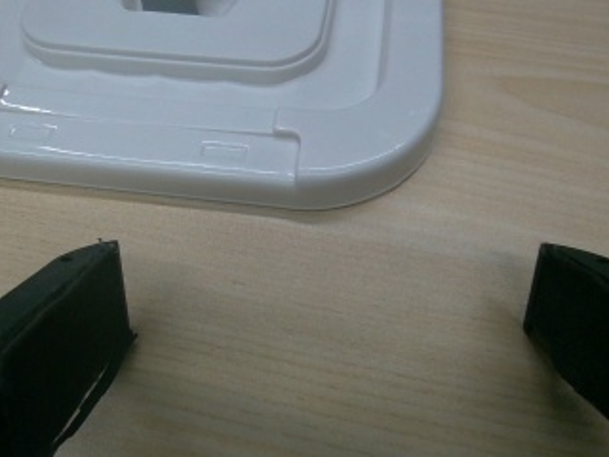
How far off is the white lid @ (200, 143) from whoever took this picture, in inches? The camera is 4.2 inches from the white lid @ (200, 143).
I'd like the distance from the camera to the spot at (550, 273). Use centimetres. Estimated at 7.9 centimetres.
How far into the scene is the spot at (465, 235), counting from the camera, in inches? Roughly 4.3 inches.
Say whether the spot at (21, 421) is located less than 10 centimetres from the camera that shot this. Yes.
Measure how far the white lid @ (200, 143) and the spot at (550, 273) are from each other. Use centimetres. I'd say 8.4 centimetres.
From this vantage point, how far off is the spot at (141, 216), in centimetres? I'd say 10.9 centimetres.
